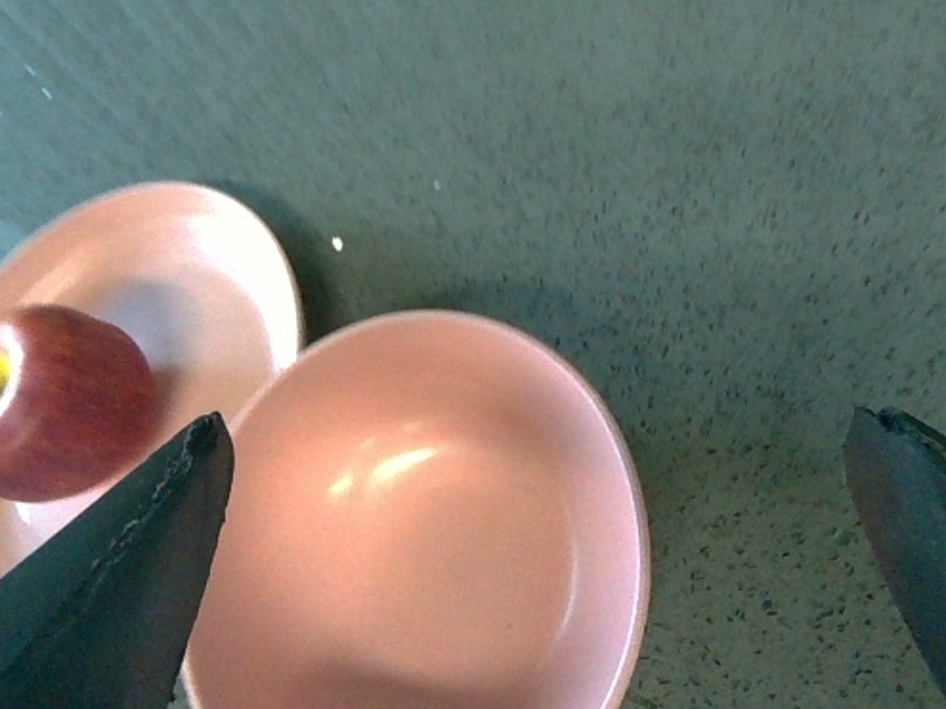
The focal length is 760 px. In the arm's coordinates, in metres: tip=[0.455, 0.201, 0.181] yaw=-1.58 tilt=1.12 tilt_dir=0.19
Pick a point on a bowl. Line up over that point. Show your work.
Bowl: pixel (616, 461)
Spot straight below the gripper: (640, 565)
Offset right in the image ≈ -0.003 m
Offset up in the image ≈ 0.025 m
Image right, in the arm's axes = (cos(yaw), sin(yaw)) = (cos(-1.58), sin(-1.58)) = (-0.009, -1.000)
Image up, in the arm's axes = (-sin(yaw), cos(yaw)) = (1.000, -0.009)
Move = offset right × image right + offset up × image up = -0.003 × (-0.009, -1.000) + 0.025 × (1.000, -0.009) = (0.025, 0.003) m
New position = tip + move = (0.455, 0.201) + (0.025, 0.003) = (0.480, 0.204) m
Distance to move = √(0.025² + 0.003²) = 0.025 m
Lined up before the move (within 0.02 m)? 0.025 ≥ 0.02, so no
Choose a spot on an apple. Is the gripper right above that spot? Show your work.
Apple: pixel (43, 404)
Spot straight below the gripper: (640, 565)
Offset right in the image ≈ -0.199 m
Offset up in the image ≈ 0.061 m
Image right, in the arm's axes = (cos(yaw), sin(yaw)) = (cos(-1.58), sin(-1.58)) = (-0.009, -1.000)
Image up, in the arm's axes = (-sin(yaw), cos(yaw)) = (1.000, -0.009)
Move = offset right × image right + offset up × image up = -0.199 × (-0.009, -1.000) + 0.061 × (1.000, -0.009) = (0.063, 0.198) m
New position = tip + move = (0.455, 0.201) + (0.063, 0.198) = (0.518, 0.399) m
Distance to move = √(0.063² + 0.198²) = 0.208 m
Lined up (within 0.02 m)? 0.208 ≥ 0.02, so no
